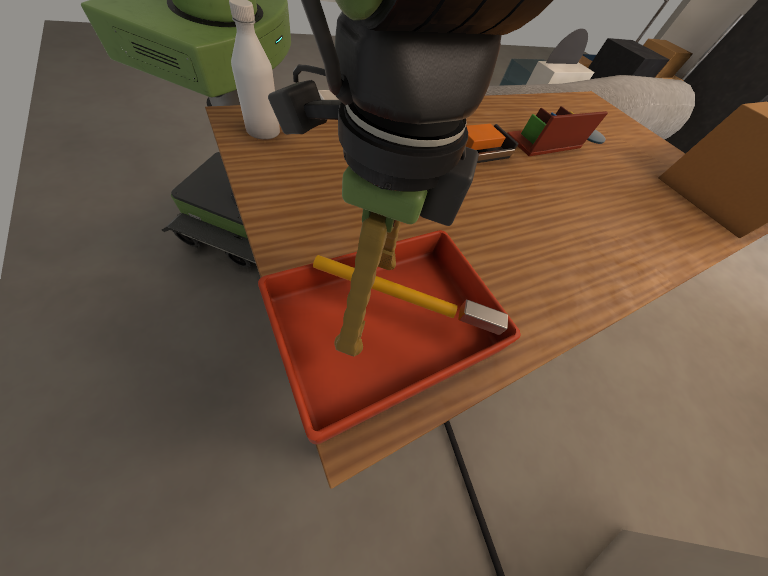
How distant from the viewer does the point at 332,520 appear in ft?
2.786

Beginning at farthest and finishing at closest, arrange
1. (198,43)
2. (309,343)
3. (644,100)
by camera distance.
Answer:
(644,100) → (198,43) → (309,343)

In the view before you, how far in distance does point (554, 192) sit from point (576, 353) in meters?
1.046

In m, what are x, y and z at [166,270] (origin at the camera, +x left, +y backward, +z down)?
(0.917, -1.187, -0.074)

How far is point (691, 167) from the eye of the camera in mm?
674

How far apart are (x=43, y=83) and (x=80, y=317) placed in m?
1.763

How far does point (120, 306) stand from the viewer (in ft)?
3.524

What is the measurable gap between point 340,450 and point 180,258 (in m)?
1.304

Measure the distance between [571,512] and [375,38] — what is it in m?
1.393

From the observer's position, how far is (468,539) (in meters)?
0.883

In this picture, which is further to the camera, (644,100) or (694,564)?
(644,100)

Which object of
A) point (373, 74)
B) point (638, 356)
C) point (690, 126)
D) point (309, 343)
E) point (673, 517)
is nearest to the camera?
point (373, 74)

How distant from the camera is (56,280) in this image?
1.083 meters

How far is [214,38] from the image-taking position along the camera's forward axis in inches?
23.49

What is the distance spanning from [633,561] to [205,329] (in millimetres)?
1587

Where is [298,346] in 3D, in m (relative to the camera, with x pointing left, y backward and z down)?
(0.097, -0.320, 0.067)

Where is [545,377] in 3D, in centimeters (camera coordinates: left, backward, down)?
(-71.0, -123.7, 39.3)

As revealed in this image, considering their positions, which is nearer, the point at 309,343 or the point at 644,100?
the point at 309,343

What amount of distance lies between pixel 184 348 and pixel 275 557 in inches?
28.61

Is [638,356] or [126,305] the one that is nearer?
[126,305]

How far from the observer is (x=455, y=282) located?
0.409 meters

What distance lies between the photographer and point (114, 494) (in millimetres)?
795

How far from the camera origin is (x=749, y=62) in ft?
6.653
